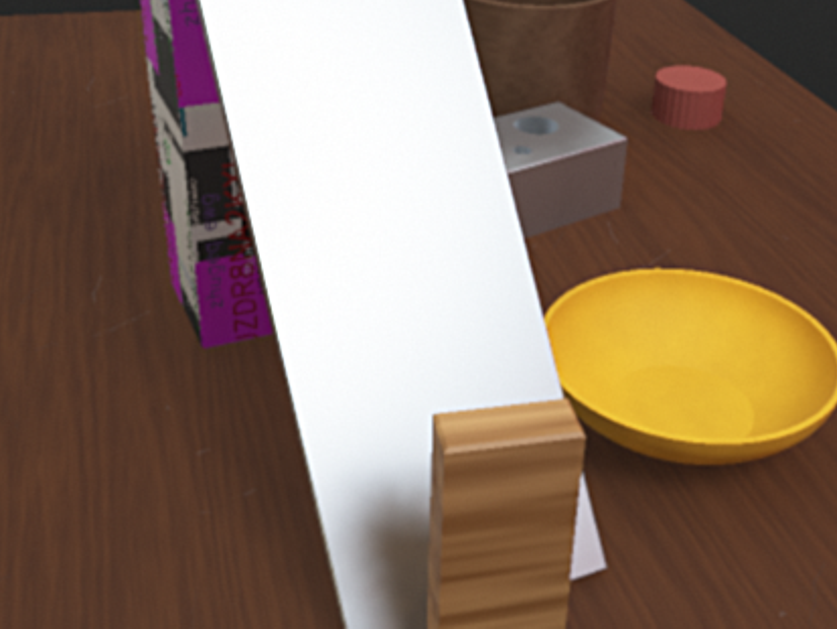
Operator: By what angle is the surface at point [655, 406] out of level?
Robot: 0°.
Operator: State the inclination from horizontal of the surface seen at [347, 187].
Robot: 50°.
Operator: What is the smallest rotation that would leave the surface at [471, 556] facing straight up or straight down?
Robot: 90°.
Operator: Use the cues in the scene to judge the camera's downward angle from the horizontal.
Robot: 33°.
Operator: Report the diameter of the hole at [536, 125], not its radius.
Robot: 0.018 m.
